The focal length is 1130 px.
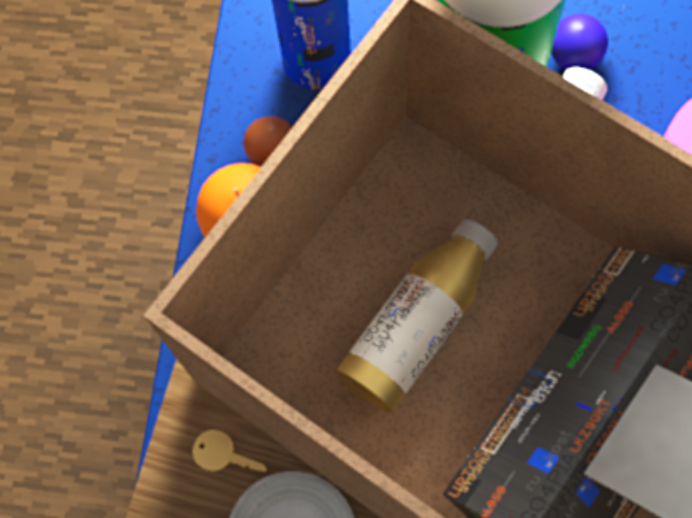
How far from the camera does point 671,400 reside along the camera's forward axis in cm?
67.1

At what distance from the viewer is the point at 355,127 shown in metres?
0.755

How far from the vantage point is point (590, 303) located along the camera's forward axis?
73.7cm

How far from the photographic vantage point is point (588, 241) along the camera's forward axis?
2.677 ft

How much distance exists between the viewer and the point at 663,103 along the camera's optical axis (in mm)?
854

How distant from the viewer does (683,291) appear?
0.699m

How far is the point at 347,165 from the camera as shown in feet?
2.603

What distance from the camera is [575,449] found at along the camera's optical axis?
671 mm

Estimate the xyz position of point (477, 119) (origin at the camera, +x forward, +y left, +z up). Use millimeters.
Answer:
(778, -90, 96)

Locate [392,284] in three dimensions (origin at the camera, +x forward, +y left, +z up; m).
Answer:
(0.811, -0.033, -0.019)

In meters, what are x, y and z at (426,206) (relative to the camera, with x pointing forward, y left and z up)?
(0.829, -0.059, 0.039)

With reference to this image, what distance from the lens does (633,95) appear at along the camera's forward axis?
2.811 feet
